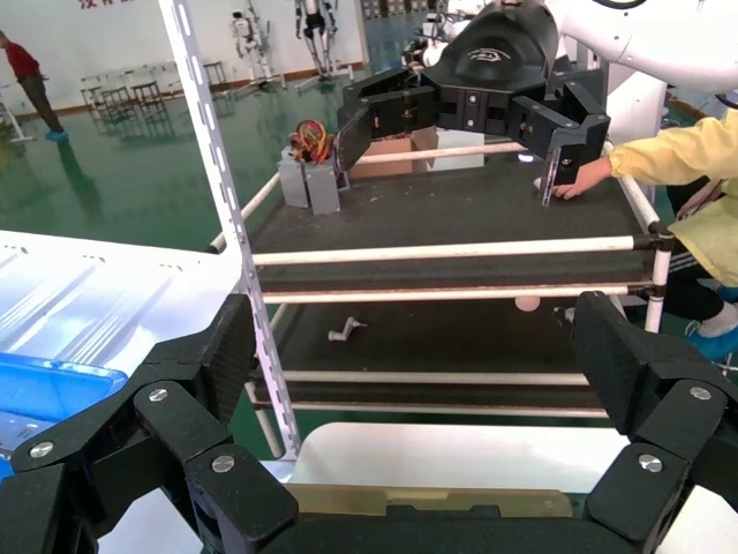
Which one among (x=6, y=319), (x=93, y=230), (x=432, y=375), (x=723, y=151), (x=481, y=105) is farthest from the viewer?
(x=93, y=230)

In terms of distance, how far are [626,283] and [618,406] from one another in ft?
3.651

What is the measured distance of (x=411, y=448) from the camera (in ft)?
2.466

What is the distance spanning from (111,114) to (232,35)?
67.33 inches

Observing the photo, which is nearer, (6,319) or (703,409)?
(703,409)

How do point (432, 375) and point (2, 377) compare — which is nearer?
point (2, 377)

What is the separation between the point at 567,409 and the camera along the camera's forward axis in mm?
1340

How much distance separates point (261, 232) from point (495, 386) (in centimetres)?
81.3

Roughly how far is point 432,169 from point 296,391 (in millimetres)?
930

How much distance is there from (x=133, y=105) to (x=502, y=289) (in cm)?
617.4

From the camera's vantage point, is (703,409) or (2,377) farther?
(2,377)

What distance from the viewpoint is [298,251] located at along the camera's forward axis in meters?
1.331

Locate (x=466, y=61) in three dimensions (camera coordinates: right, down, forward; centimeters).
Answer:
(6.1, -13.4, 31.1)

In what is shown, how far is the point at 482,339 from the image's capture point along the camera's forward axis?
61.43 inches

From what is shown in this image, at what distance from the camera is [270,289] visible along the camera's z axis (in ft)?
4.150

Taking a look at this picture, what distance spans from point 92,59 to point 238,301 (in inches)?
270.27

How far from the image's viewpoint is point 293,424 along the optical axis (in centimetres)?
80.9

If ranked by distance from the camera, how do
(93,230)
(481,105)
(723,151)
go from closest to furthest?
(481,105)
(723,151)
(93,230)

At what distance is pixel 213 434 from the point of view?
0.093m

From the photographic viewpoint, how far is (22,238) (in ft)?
2.480

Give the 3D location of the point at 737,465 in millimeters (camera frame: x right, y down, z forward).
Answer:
(72, 37, 95)

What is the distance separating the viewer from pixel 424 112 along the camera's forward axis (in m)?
0.309

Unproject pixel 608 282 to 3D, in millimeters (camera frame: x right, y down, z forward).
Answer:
(542, 12, 1119)
